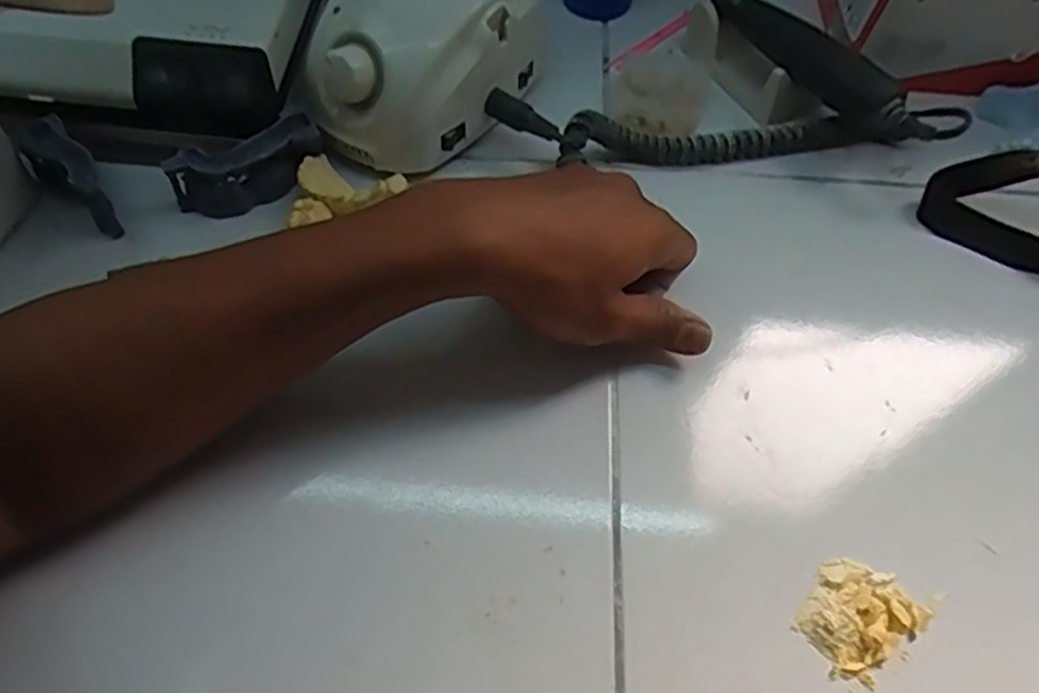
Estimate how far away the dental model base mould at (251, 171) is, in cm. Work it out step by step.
Opposite edges: (174, 194), (321, 145)
True size: about 9.0 cm
Size in the image = sqrt((321 - 174)^2 + (194 - 145)^2) = 155 px
Focal length: about 700 px
Distance = focal length * true size / size in the image = 700 * 9.0 / 155 = 40.6 cm
